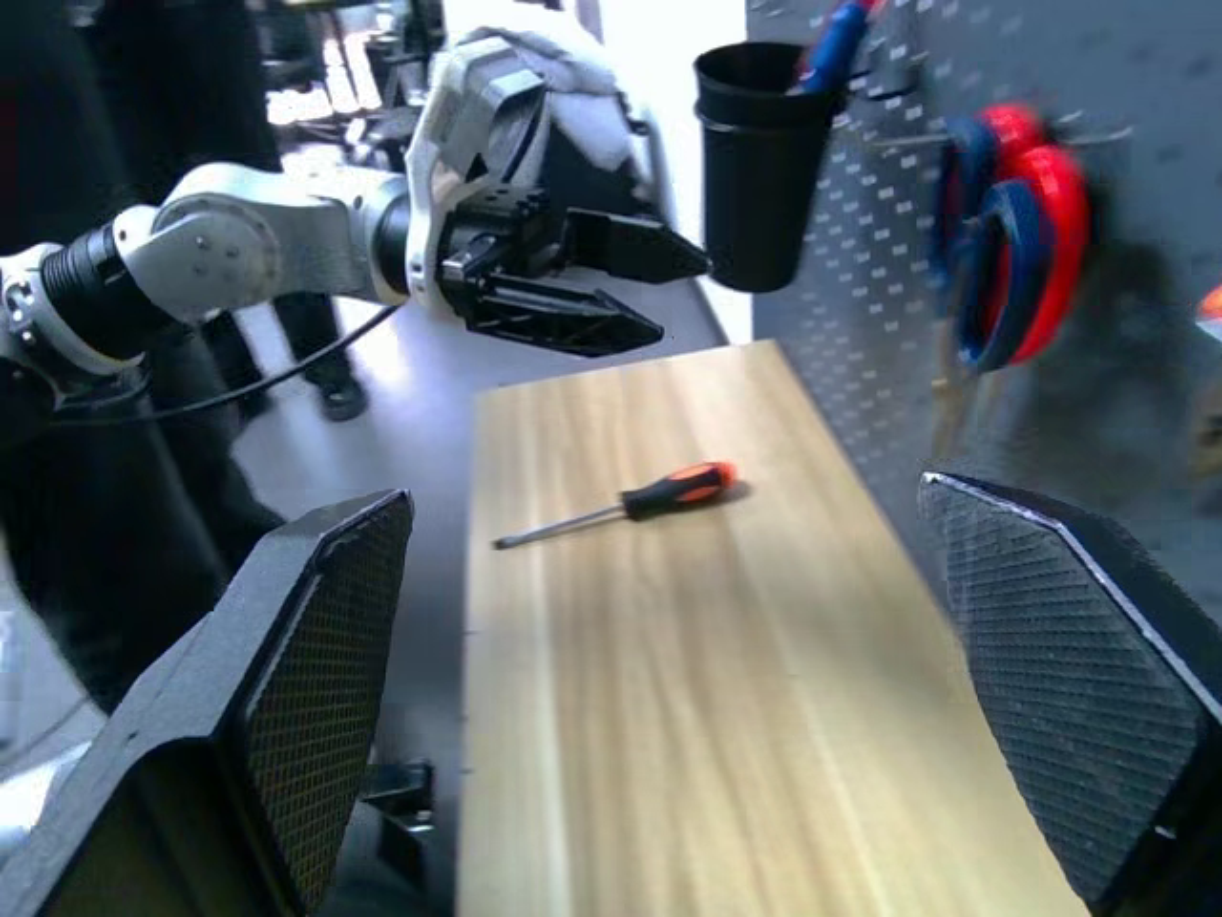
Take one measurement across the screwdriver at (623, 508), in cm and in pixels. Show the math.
True size ≈ 17.6 cm
Endpoints: (503, 549), (735, 472)
Size in the image = sqrt((735 - 503)^2 + (549 - 472)^2) = 244 px
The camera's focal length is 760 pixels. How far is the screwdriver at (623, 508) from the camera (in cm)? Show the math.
Depth = focal length * true size / size in the image = 760 * 17.6 / 244 = 54.8 cm
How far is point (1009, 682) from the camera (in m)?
0.083
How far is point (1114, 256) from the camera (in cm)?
24.7
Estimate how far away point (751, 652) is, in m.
0.437
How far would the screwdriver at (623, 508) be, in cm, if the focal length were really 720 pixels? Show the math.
Depth = focal length * true size / size in the image = 720 * 17.6 / 244 = 51.9 cm
